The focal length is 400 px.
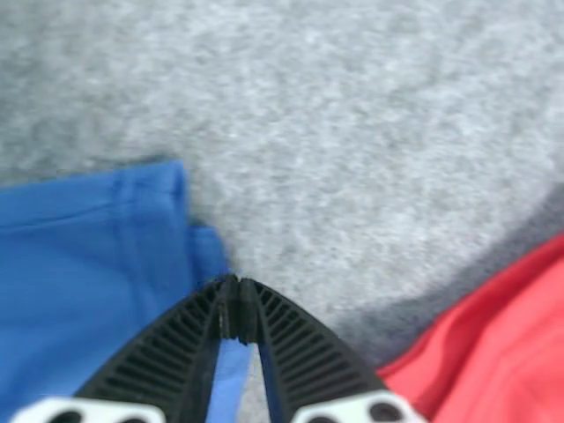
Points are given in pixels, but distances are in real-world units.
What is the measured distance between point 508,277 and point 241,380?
91 millimetres

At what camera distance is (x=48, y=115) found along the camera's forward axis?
0.121 metres

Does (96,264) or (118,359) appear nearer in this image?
(118,359)

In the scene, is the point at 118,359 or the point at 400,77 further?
the point at 400,77

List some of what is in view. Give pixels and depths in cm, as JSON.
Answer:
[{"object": "blue shirt", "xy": [89, 265], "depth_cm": 11.4}]

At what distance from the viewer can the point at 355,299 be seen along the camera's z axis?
13.2 cm

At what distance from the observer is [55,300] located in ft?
0.379

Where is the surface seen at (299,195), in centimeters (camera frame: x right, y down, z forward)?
(0.7, -0.4, 12.7)

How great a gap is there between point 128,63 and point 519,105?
0.392 ft

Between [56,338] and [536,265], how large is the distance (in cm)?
14.7

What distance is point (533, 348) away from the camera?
0.120 metres

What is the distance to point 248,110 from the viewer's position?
122 millimetres

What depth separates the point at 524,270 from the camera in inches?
4.96

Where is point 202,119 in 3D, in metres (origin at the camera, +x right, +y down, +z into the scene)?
(-0.023, -0.027, 0.122)

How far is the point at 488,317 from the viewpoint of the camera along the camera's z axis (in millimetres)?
121

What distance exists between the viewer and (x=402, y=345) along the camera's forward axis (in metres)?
0.135

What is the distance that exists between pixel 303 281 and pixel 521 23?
0.103 m
